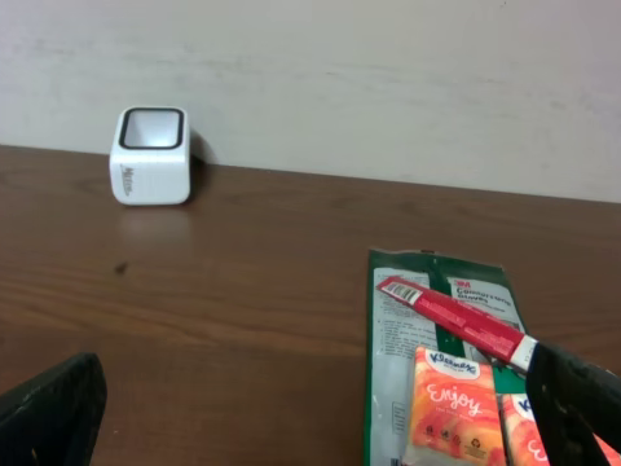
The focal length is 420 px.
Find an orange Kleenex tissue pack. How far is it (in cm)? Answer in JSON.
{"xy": [454, 438], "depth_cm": 22.4}
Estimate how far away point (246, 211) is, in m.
0.509
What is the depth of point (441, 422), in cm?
22.9
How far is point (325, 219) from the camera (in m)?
0.504
